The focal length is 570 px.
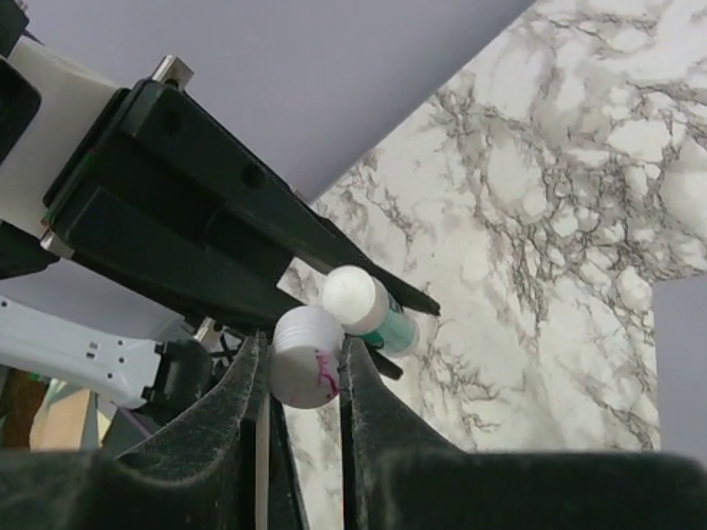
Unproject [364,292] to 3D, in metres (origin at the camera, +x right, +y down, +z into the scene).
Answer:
(0.003, 0.008, 0.169)

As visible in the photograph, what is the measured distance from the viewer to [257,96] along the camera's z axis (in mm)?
722

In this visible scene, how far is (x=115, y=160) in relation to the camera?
183mm

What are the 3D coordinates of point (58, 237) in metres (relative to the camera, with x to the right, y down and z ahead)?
(-0.097, -0.009, 0.181)

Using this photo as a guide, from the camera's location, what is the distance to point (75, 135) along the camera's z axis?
18.5cm

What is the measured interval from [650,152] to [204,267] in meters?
0.442

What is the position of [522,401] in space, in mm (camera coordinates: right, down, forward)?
(139, 112, 464)

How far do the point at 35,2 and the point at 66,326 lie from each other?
348 millimetres

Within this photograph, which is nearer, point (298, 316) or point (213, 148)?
point (298, 316)

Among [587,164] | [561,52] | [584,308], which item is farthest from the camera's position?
[561,52]

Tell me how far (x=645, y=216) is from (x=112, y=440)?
0.781 metres

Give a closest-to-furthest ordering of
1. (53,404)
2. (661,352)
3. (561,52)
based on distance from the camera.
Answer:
(661,352) < (561,52) < (53,404)

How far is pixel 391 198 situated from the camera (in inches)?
27.12

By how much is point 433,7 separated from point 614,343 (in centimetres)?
47.6

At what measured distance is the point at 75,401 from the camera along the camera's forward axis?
95.2 centimetres

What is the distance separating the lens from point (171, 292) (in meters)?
0.192

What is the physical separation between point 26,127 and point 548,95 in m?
0.545

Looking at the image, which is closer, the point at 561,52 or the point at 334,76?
the point at 561,52

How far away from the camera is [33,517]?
1.22 inches

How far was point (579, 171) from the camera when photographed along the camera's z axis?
532 mm

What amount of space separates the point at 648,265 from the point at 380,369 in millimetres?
334

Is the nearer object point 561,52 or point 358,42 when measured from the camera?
point 561,52

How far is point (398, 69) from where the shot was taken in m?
0.745
